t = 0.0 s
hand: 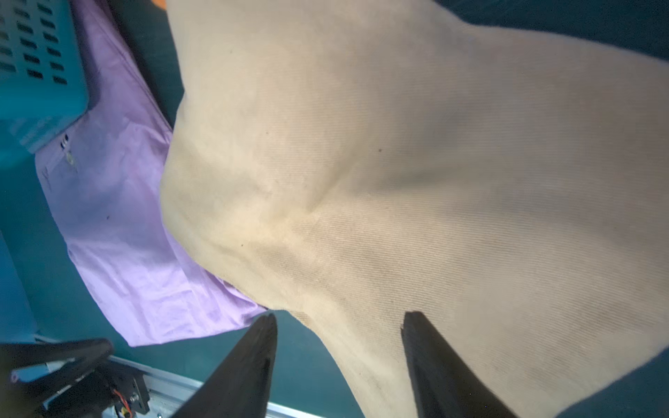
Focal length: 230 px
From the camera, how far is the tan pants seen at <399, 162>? ~13.7cm.
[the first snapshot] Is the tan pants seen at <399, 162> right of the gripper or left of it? Right.
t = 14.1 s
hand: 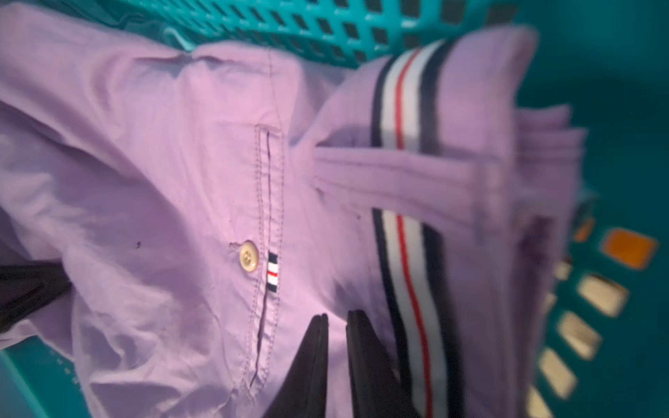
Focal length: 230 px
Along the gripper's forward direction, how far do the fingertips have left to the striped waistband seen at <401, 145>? ~1.6cm.
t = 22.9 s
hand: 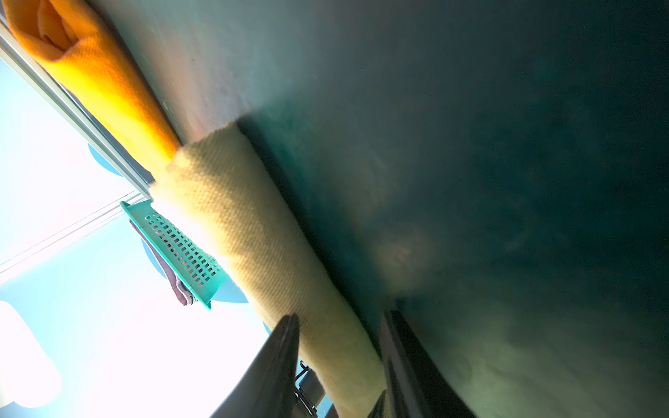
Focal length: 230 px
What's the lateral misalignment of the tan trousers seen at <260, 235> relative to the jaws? 3.5cm left.
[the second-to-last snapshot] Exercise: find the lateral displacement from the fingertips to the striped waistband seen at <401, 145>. 1.8cm right.
